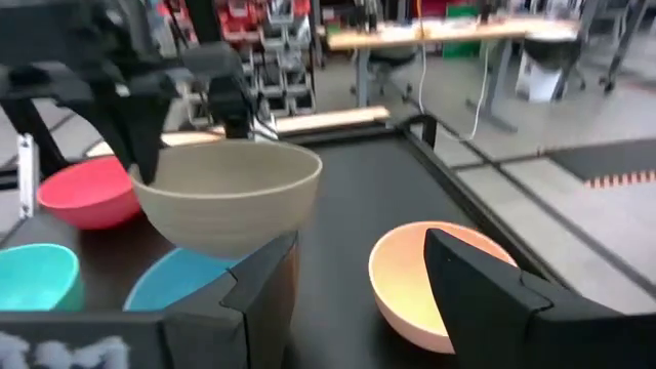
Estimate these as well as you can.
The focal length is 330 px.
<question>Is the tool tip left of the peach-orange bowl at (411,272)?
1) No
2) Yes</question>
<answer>2)</answer>
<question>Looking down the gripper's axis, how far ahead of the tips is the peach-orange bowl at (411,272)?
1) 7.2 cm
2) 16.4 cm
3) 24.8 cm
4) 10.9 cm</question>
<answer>3)</answer>
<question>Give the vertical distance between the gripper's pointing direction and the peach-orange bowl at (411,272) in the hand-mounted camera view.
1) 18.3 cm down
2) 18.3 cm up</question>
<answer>1)</answer>
